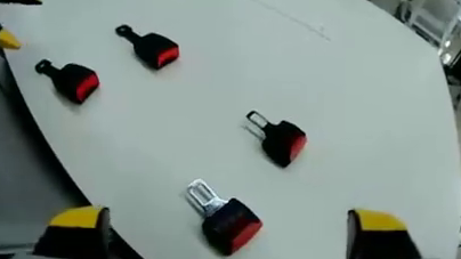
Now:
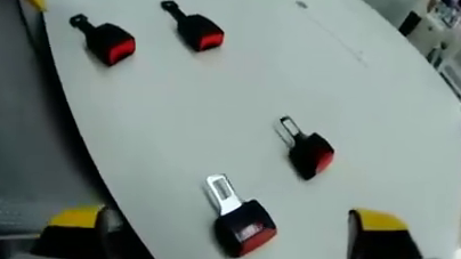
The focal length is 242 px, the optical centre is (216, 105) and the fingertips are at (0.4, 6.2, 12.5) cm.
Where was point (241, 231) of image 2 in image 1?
[228, 230]
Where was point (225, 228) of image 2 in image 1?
[212, 229]
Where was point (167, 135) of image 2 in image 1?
[143, 154]
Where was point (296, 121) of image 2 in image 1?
[262, 114]
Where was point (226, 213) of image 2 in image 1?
[211, 215]
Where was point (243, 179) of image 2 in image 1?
[222, 179]
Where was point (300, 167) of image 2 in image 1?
[275, 156]
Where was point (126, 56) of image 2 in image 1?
[92, 91]
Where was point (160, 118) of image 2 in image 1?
[134, 140]
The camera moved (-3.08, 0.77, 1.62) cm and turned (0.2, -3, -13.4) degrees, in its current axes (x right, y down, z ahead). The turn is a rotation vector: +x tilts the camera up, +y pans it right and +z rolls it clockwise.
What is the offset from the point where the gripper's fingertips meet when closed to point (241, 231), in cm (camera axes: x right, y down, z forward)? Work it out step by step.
In image 1: (228, 230)
Lens distortion: too large to triangulate
Depth ≈ 20.0 cm
Right of the camera ≈ 2.3 cm
Down from the camera ≈ 11.6 cm
Offset = (right, down, depth) - fingertips = (2.3, 11.6, 20.0) - (0.4, 6.2, 12.5) = (1.9, 5.4, 7.5) cm
Would closing now pinch that exact spot? no
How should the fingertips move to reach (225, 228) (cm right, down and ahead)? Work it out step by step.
In image 1: (212, 229)
Lens distortion: too large to triangulate
Depth ≈ 20.3 cm
Right of the camera ≈ 0.8 cm
Down from the camera ≈ 11.4 cm
Offset = (right, down, depth) - fingertips = (0.8, 11.4, 20.3) - (0.4, 6.2, 12.5) = (0.4, 5.2, 7.8) cm
Would closing now pinch that exact spot? no
